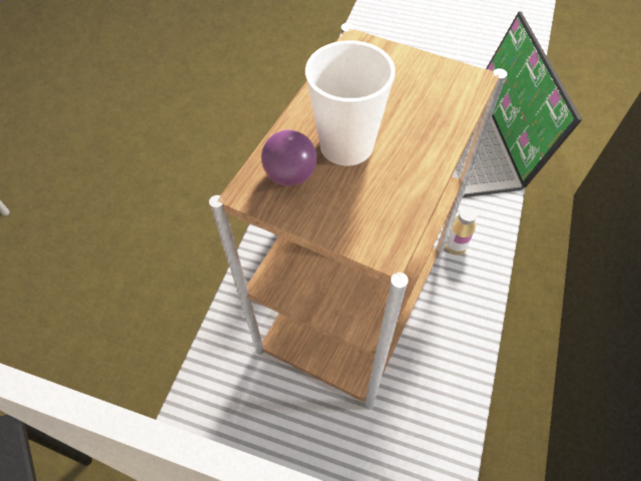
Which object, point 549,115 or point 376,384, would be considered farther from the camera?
point 549,115

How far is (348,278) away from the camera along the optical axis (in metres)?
0.738

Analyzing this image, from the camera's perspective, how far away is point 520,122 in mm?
1088

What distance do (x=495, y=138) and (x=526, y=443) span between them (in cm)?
96.7

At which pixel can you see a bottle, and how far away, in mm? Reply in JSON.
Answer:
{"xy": [462, 231], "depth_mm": 950}

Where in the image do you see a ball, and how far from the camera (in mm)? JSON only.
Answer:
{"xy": [288, 157], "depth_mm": 518}

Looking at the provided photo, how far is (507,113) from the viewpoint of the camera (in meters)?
1.131

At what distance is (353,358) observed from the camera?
0.891 m

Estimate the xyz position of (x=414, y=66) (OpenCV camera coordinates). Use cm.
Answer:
(11.5, -21.3, 66.0)

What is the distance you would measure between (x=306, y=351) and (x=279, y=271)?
8.38 inches

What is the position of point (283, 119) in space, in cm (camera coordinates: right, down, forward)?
(-4.2, -13.9, 61.4)

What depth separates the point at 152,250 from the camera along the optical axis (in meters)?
1.976

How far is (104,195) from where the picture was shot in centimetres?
211.2

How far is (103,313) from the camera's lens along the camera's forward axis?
1841 millimetres

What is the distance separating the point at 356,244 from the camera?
52.4 centimetres

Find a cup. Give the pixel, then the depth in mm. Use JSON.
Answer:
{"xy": [349, 80], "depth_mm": 558}

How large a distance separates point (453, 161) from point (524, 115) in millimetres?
586

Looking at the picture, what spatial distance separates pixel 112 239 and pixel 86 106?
75.5 cm

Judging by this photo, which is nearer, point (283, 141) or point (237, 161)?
point (283, 141)

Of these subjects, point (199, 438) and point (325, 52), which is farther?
point (325, 52)
